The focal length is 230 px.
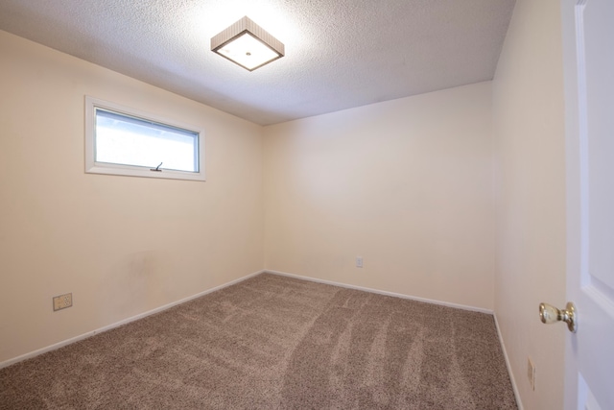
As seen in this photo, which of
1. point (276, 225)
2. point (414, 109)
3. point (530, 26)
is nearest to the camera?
point (530, 26)

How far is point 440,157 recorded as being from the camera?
259 centimetres

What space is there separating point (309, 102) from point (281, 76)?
674mm

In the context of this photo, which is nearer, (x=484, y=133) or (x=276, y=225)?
(x=484, y=133)

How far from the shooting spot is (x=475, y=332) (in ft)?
6.73

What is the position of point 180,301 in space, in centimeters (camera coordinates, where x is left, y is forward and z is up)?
(146, 271, -111)

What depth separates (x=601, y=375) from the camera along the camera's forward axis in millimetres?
428

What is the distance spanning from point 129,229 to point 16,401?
4.29 ft

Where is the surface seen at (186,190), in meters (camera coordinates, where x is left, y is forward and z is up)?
(1.43, 2.79, 0.17)

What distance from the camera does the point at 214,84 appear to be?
2.44m

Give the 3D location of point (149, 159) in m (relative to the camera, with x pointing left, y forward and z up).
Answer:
(1.69, 2.51, 0.48)

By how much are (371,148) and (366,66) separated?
1031 millimetres

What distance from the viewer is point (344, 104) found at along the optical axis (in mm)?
2977

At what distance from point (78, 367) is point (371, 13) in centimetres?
316

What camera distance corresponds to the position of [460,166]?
2.49 metres

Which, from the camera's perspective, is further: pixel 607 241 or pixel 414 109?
pixel 414 109

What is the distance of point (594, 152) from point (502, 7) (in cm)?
166

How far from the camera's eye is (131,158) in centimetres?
237

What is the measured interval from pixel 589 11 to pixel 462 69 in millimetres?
2083

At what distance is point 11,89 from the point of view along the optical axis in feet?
5.53

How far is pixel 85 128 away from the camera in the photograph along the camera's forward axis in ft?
6.64

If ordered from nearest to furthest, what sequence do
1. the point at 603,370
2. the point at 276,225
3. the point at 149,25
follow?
1. the point at 603,370
2. the point at 149,25
3. the point at 276,225

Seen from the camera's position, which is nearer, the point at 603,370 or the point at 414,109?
the point at 603,370
